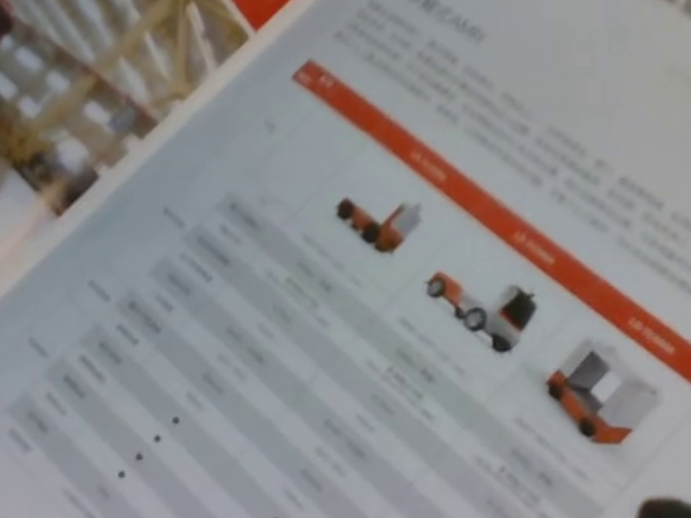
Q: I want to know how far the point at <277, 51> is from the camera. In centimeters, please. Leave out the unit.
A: 36.2
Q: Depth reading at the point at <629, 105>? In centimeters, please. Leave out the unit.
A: 33.0
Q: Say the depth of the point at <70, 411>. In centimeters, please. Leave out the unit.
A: 31.4
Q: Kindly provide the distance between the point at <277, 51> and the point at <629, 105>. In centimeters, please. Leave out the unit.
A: 12.4
